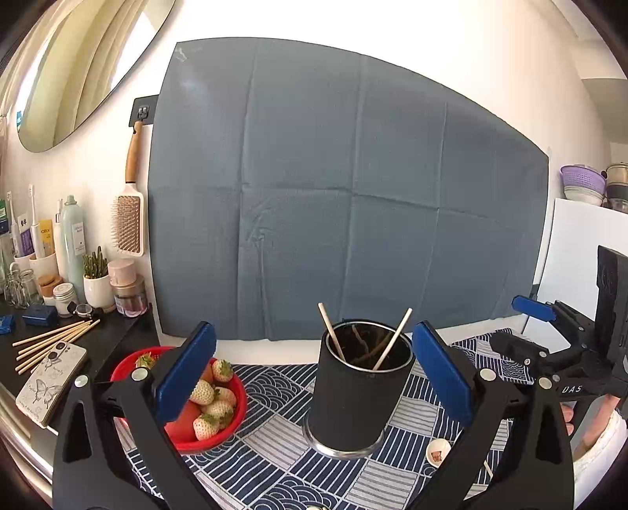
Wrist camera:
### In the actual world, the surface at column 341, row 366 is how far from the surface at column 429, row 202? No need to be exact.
roughly 39 cm

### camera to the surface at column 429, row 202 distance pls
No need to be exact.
roughly 46 cm

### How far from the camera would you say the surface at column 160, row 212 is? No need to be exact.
roughly 37 cm

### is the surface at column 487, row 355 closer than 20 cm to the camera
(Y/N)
N

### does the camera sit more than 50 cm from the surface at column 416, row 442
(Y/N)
N

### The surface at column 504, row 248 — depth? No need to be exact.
roughly 54 cm

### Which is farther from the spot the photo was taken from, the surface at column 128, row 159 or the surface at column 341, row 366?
the surface at column 128, row 159

